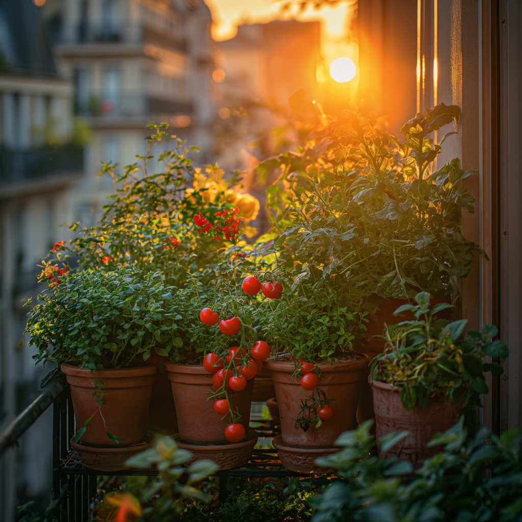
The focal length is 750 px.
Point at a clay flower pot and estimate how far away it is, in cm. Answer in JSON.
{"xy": [378, 342], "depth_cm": 129.3}
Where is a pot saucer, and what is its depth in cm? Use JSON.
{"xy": [109, 454], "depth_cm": 122.2}
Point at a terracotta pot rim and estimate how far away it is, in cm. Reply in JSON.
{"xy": [322, 367], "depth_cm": 120.1}
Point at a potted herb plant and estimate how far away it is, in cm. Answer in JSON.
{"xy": [374, 215], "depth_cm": 124.6}
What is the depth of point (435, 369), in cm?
109.3
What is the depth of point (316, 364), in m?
1.202
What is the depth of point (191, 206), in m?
1.542
